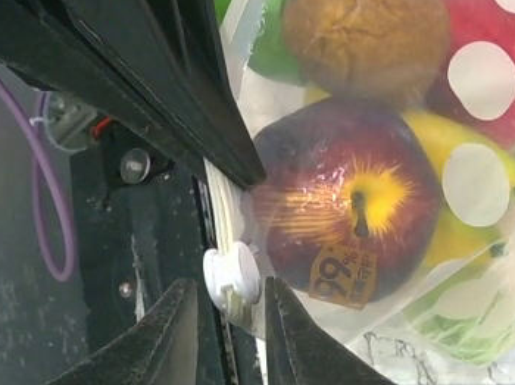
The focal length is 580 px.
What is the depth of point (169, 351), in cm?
10.0
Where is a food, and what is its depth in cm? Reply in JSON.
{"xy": [365, 28], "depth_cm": 19.5}
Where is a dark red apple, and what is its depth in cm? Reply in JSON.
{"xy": [346, 207], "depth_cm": 18.2}
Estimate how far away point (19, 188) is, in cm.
54.7
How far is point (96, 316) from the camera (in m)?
0.476
